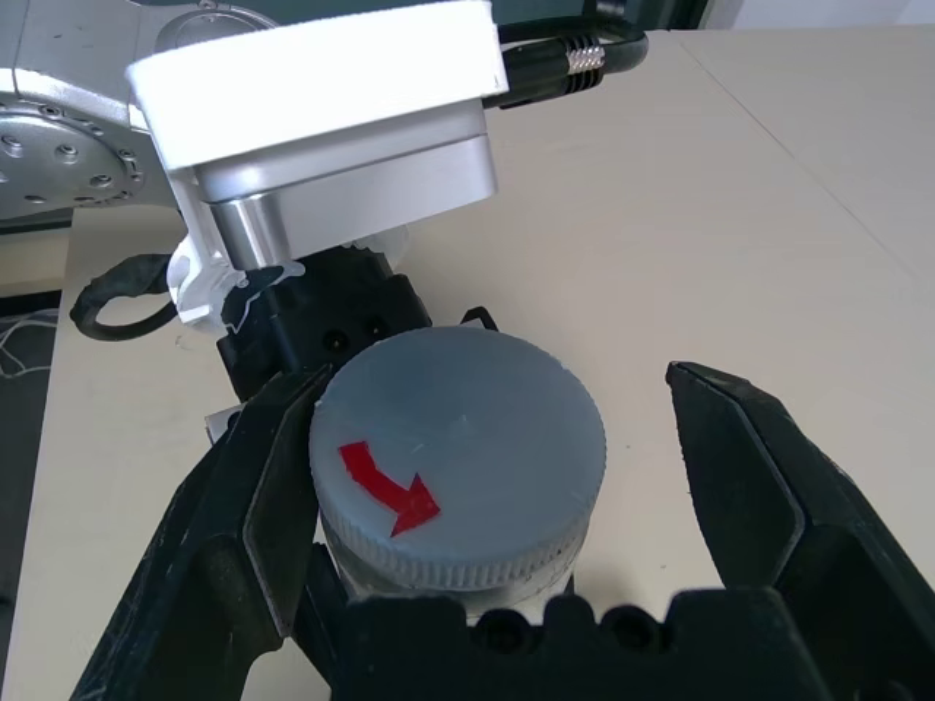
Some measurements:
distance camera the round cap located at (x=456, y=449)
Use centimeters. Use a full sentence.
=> The depth of the round cap located at (x=456, y=449) is 9.9 cm.
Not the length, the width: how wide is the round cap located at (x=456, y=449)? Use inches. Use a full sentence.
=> The breadth of the round cap located at (x=456, y=449) is about 2.0 in.
